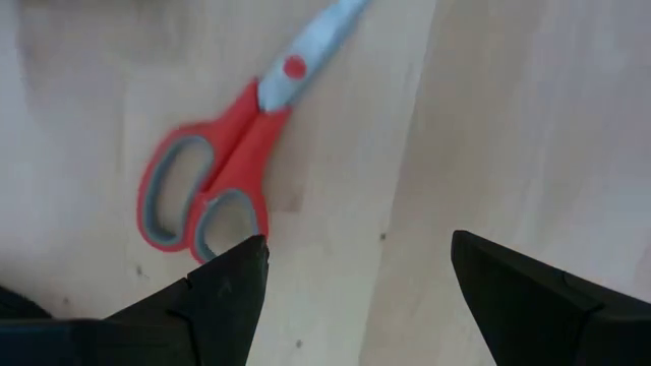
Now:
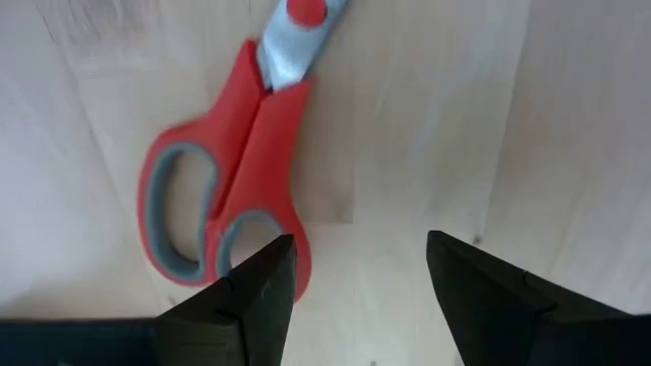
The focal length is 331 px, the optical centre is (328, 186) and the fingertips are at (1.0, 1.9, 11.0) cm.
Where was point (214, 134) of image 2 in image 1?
[219, 132]
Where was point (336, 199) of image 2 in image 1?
[292, 194]
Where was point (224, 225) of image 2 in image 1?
[210, 197]
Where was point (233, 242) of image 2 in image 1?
[212, 214]
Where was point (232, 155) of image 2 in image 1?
[226, 150]
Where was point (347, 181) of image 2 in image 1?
[301, 180]
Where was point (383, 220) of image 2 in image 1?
[324, 213]
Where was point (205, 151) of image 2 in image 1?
[210, 143]
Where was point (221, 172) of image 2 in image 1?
[218, 158]
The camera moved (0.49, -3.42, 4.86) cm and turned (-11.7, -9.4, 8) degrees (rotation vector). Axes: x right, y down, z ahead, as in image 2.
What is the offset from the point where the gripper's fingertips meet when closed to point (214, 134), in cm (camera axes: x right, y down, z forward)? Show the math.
Match in image 1: (219, 132)
Lens distortion: small
Without the rotation = (219, 132) rotated by (11.7, 9.4, -8) degrees = (262, 76)
Disparity in y = 76 - 134 = -58 px
Pixels from centre = 76 - 186 = -110 px
Depth = (focal length * move down - pixels from centre * move ahead) / disparity = (331 * (-3.42) - (-110) * 4.86) / (-58) = (-1132.02 - (-534.6)) / (-58) = -597.42 / (-58) = 10.3 cm
Right of the camera = (x - centre x) * depth / focal length = (214 - 328) * 10.3 / 331 = -3.5 cm
Down from the camera = (y - centre y) * depth / focal length = (134 - 186) * 10.3 / 331 = -1.6 cm
Offset = (right, down, depth) - fingertips = (-3.5, -1.6, 10.3) - (1.0, 1.9, 11.0) = (-4.5, -3.5, -0.7) cm
Between the fingers? no
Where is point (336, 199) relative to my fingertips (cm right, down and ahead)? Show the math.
Match in image 1: (292, 194)
Lens distortion: small
Without the rotation = (292, 194) rotated by (11.7, 9.4, -8) degrees = (343, 127)
Disparity in y = 127 - 199 = -72 px
Pixels from centre = 127 - 186 = -59 px
Depth = (focal length * move down - pixels from centre * move ahead) / disparity = (331 * (-3.42) - (-59) * 4.86) / (-72) = (-1132.02 - (-286.74)) / (-72) = -845.28 / (-72) = 11.7 cm
Right of the camera = (x - centre x) * depth / focal length = (336 - 328) * 11.7 / 331 = 0.3 cm
Down from the camera = (y - centre y) * depth / focal length = (199 - 186) * 11.7 / 331 = 0.5 cm
Offset = (right, down, depth) - fingertips = (0.3, 0.5, 11.7) - (1.0, 1.9, 11.0) = (-0.7, -1.4, 0.7) cm
Between the fingers? maybe
